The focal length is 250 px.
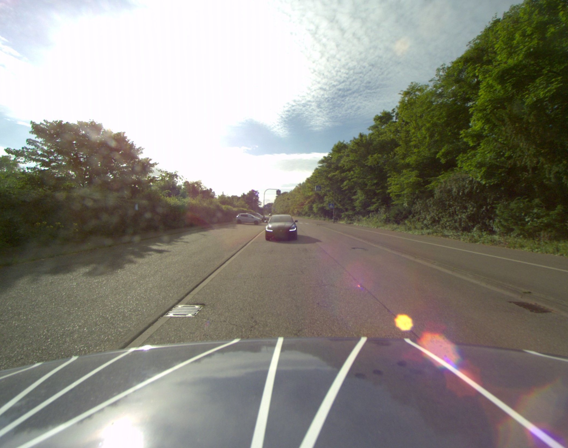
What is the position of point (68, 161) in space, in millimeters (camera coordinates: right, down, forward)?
(-17098, -4973, 19147)

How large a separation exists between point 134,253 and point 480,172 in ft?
53.9

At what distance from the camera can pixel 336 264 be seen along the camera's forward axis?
882cm

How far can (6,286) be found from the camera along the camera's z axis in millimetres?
5368

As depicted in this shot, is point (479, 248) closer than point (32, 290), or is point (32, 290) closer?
point (32, 290)

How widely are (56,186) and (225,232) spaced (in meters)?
18.4

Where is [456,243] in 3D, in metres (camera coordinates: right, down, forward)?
(9.46, 1.05, 13.64)

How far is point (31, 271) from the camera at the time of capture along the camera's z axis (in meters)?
6.62

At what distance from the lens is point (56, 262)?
306 inches

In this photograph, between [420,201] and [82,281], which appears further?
[420,201]

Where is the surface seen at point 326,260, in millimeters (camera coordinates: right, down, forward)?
(1644, 1401, 9666)

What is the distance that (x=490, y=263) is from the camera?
28.7 ft

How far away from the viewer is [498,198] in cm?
1228

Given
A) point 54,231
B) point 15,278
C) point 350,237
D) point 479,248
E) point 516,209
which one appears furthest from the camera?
point 350,237

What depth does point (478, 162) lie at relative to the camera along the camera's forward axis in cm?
1232

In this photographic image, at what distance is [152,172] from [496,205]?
29.4 meters

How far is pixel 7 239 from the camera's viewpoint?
7.99 m

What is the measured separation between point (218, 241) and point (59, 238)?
672 cm

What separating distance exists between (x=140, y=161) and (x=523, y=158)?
2949 centimetres

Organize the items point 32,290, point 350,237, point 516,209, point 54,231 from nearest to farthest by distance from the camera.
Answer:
point 32,290
point 54,231
point 516,209
point 350,237

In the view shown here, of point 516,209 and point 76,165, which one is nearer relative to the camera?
point 516,209

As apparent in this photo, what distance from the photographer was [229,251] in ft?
36.0

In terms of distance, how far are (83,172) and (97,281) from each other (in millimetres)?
22355
